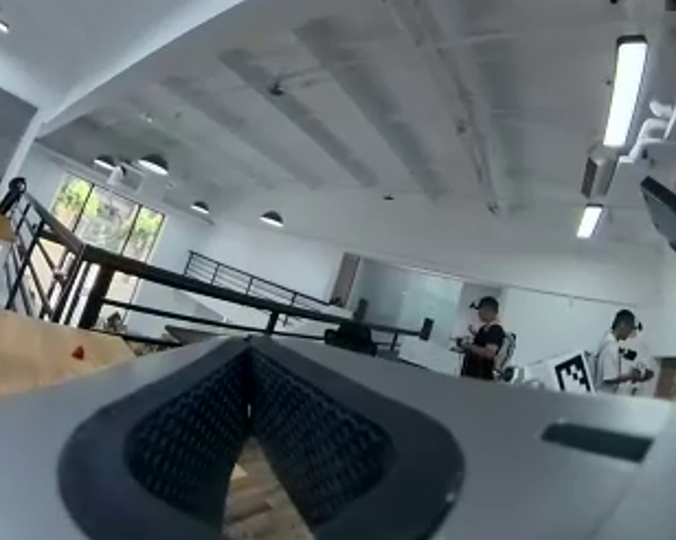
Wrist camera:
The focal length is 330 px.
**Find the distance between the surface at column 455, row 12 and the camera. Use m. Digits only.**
2.12

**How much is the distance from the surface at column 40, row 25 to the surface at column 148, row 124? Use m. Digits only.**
3.28

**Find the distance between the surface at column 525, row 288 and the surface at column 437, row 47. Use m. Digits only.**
4.75

